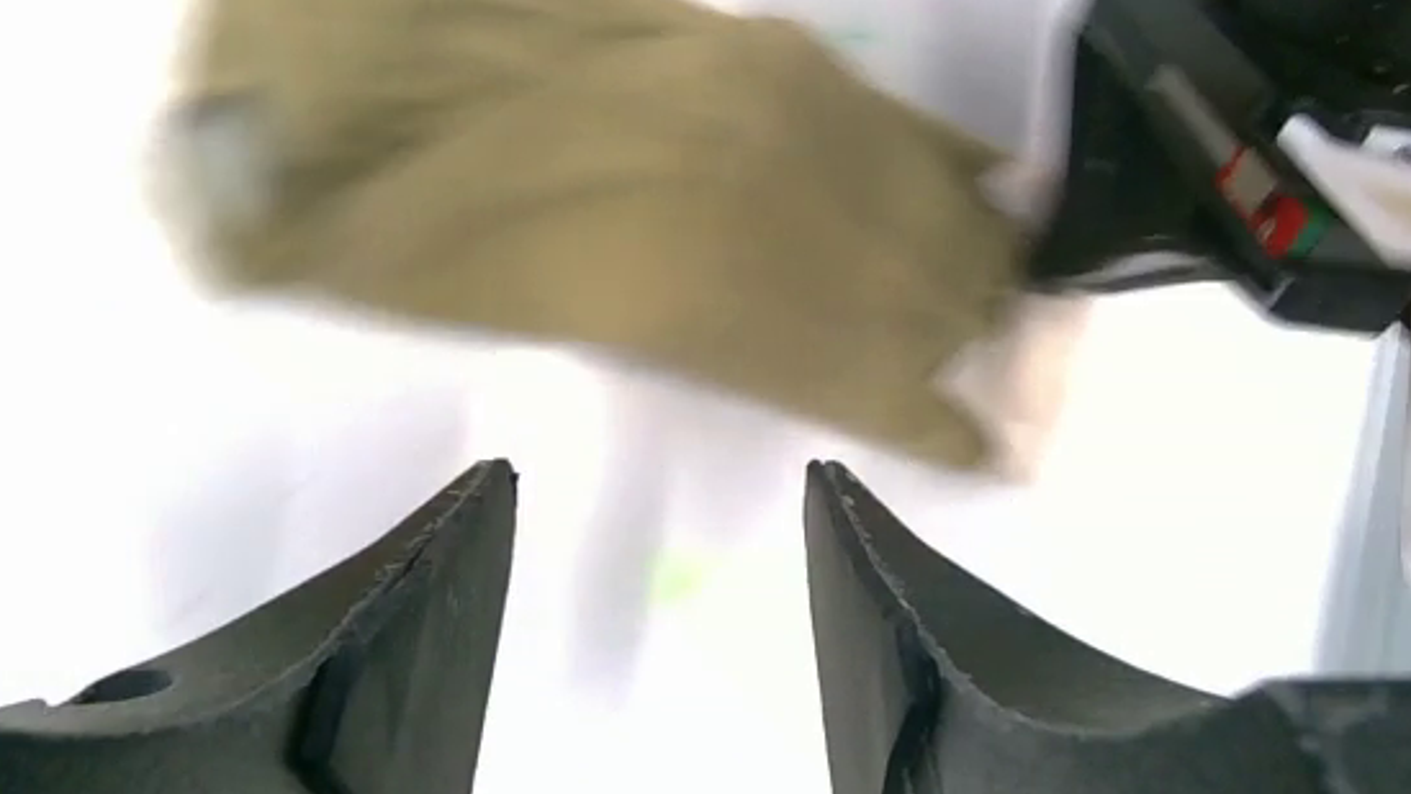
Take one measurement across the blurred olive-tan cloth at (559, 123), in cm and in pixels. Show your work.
Actual span ≈ 20.7 cm
Edges: (187, 33), (1016, 234)
Span in the image = √((1016 - 187)² + (234 - 33)²) = 853 px
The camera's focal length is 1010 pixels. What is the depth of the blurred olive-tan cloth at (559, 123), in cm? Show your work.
Distance = focal length · actual span / span in the image = 1010 · 20.7 / 853 = 24.5 cm
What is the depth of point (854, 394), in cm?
26.1
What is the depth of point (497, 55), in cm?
22.1
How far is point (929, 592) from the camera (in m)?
0.094
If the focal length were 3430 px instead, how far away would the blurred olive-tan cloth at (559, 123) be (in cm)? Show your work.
Distance = focal length · actual span / span in the image = 3430 · 20.7 / 853 = 83.2 cm
